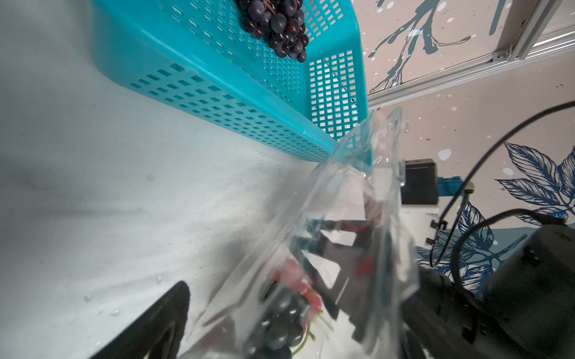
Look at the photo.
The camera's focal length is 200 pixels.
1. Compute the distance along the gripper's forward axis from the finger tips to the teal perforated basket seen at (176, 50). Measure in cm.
1.5 centimetres.
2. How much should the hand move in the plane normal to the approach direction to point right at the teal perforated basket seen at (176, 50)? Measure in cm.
Left 3.7 centimetres, then up 9.3 centimetres.
